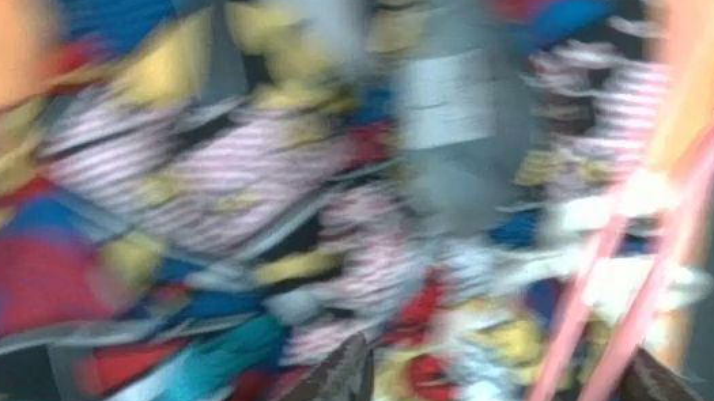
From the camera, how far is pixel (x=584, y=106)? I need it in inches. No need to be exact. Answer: 13
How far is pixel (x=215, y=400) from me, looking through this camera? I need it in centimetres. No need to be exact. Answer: 31
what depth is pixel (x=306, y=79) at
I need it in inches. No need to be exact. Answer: 12
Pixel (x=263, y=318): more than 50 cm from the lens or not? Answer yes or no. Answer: No
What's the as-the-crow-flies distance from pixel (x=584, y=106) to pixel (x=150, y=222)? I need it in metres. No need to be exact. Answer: 0.16
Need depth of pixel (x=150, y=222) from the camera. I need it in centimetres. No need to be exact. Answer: 32
